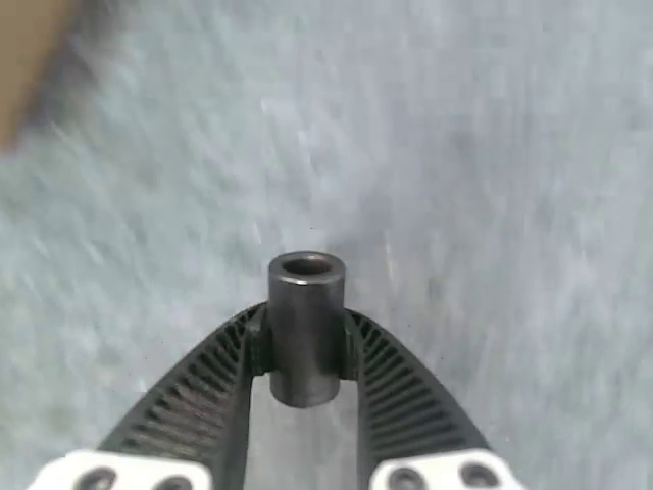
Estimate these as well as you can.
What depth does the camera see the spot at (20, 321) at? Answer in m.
0.134
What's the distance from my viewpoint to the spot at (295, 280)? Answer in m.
0.103
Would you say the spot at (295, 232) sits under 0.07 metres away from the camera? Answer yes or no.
no
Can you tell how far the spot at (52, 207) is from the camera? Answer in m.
0.142
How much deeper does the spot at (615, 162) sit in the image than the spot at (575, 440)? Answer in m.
0.036
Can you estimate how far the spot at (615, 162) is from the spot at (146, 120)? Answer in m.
0.196
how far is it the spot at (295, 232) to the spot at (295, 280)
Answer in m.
0.057
